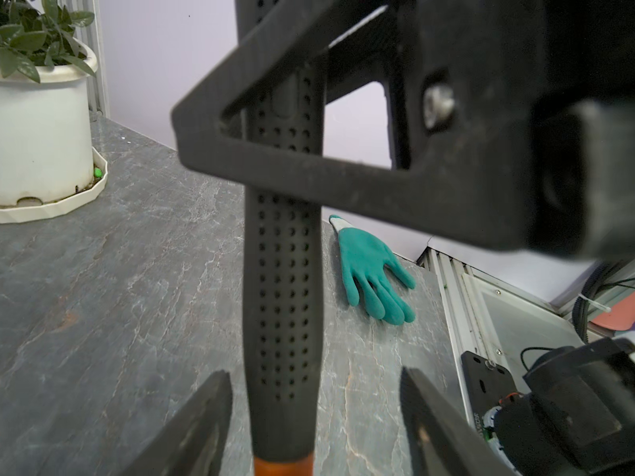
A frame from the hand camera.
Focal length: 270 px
Please tell me the depth of point (x=345, y=396) as seen from the camera. Tell me briefly.

268 mm from the camera.

Depth ordering question: point (x=55, y=192) in front of point (x=445, y=341) relative to the camera? True or false?

True.

Give me the direct distance from point (x=98, y=119) to point (x=345, y=396). Tell me briefly.

Looks like 574 mm.

